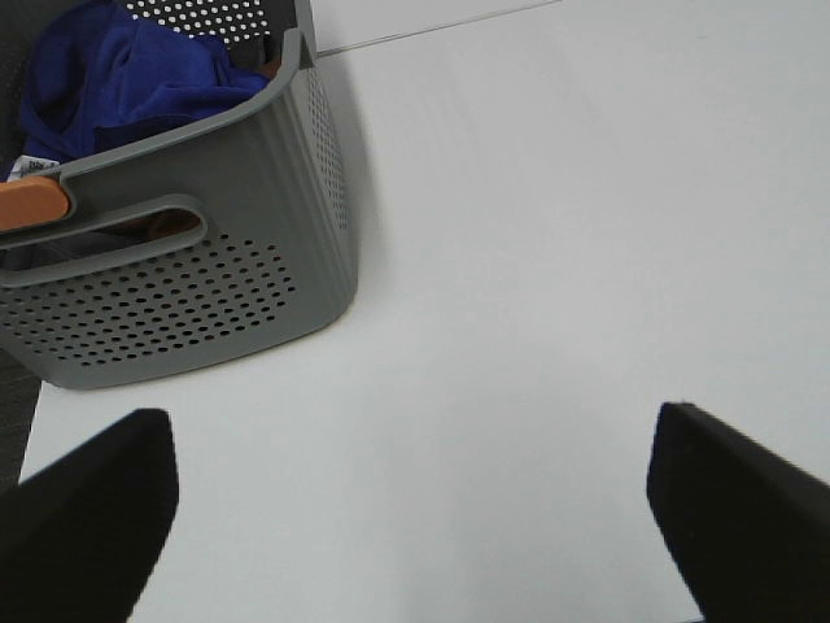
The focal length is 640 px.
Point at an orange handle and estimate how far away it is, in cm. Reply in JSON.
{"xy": [35, 200], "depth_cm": 30.0}
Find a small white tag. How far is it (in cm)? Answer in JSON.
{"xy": [21, 165], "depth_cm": 47.1}
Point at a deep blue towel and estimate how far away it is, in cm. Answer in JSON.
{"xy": [113, 78], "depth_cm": 53.3}
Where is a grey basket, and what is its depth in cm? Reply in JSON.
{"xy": [228, 288], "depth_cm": 38.9}
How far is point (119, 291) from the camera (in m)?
0.368
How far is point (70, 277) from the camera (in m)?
0.346
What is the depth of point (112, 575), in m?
0.097
